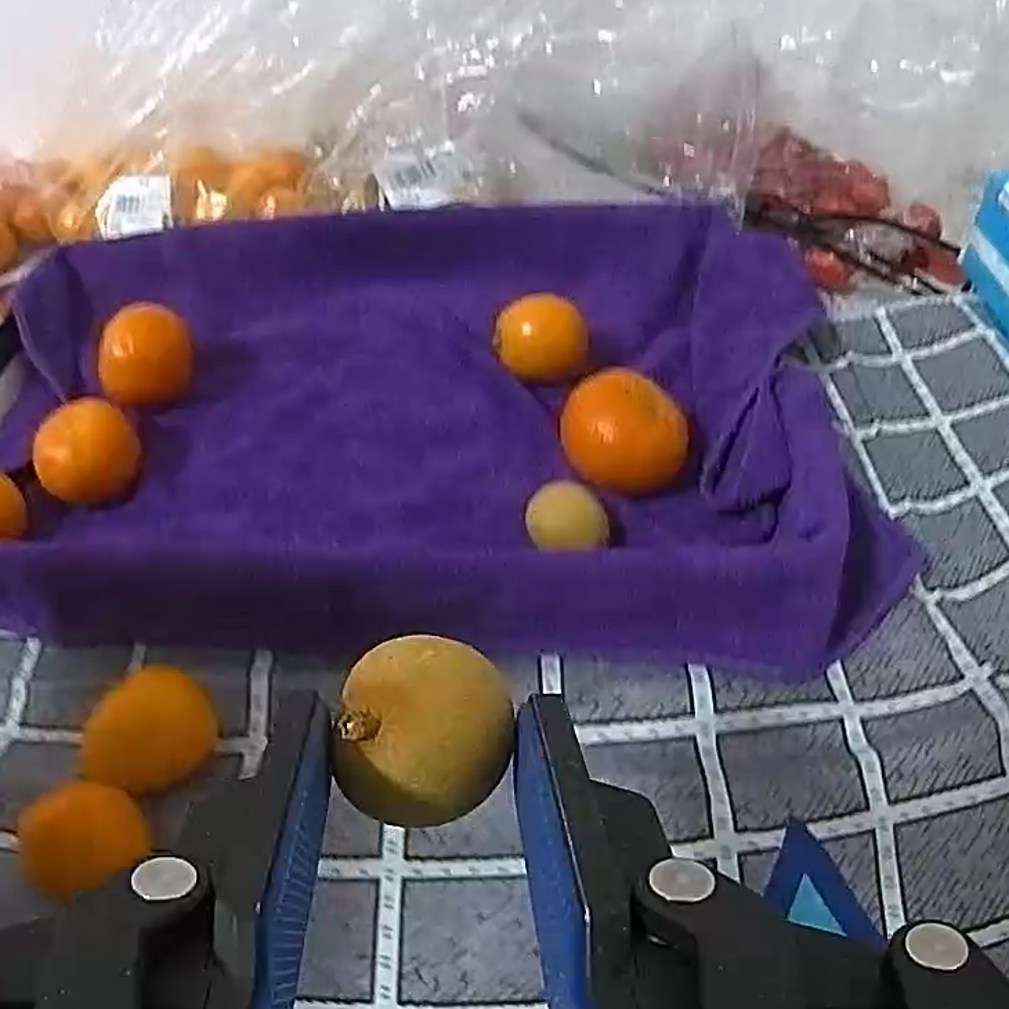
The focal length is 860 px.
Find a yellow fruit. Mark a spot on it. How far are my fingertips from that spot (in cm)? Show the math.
Where the fingertips would meet: pixel (428, 740), depth ≈ 12.9 cm
Yellow fruit: pixel (425, 731), depth ≈ 11.2 cm
Ahead = object depth − fingertip depth = 11.2 − 12.9 = -1.7 cm
Right of the fingertips ≈ -0.1 cm
Down from the fingertips ≈ -0.6 cm
Total distance = √(ahead² + right² + down²) = √((-1.7)² + (-0.1)² + (-0.6)²) = 1.8 cm
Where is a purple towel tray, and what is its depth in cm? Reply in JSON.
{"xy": [353, 586], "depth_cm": 23.3}
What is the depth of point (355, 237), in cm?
37.4
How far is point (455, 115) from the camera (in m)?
0.370
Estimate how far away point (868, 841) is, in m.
0.183
